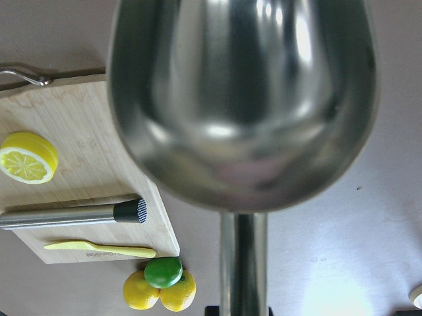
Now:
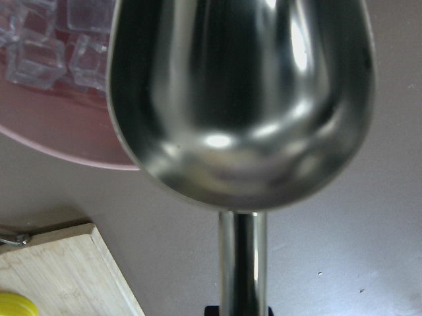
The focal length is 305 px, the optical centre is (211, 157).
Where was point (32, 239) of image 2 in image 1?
[53, 82]
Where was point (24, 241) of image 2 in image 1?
[45, 82]
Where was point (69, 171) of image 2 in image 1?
[90, 11]
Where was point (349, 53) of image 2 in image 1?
moved
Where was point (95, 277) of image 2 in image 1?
[110, 129]
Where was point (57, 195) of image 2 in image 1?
[77, 38]
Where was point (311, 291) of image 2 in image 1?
hidden
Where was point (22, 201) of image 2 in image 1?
[44, 39]
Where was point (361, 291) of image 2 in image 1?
[357, 189]
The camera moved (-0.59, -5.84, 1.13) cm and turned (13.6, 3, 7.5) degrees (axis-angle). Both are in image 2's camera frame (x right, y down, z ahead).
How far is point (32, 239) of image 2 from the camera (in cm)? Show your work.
Same point in image 1: (53, 82)
Lens distortion: small
With the camera's turn undone = (53, 82) rotated by (-13.6, -3, -7.5) degrees = (32, 177)
Parallax in y = 177 − 239 = -62 px
Pixels from centre = 177 − 157 = 20 px
Depth = (focal length × move down − pixels from centre × move ahead) / parallax = (305 × (-5.84) − 20 × 1.13) / (-62) = (-1781.2 − 22.6) / (-62) = -1803.8 / (-62) = 29.1 cm
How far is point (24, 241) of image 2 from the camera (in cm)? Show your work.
Same point in image 1: (45, 82)
Lens distortion: small
With the camera's turn undone = (45, 82) rotated by (-13.6, -3, -7.5) degrees = (24, 178)
Parallax in y = 178 − 241 = -63 px
Pixels from centre = 178 − 157 = 21 px
Depth = (focal length × move down − pixels from centre × move ahead) / parallax = (305 × (-5.84) − 21 × 1.13) / (-63) = (-1781.2 − 23.73) / (-63) = -1804.93 / (-63) = 28.6 cm
